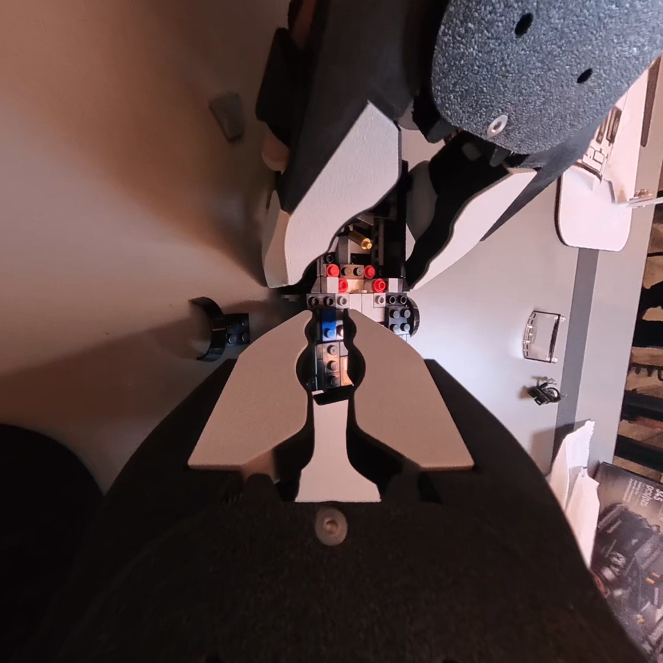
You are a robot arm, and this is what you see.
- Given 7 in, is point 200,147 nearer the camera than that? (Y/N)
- Y
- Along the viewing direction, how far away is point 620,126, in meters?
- It's about 0.305 m away.
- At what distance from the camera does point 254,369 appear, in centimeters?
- I'd estimate 9.1 cm.
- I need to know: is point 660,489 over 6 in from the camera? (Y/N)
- Y
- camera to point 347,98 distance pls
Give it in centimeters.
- Approximately 7.0 cm.
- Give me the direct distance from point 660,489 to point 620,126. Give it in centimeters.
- It's about 42.3 cm.
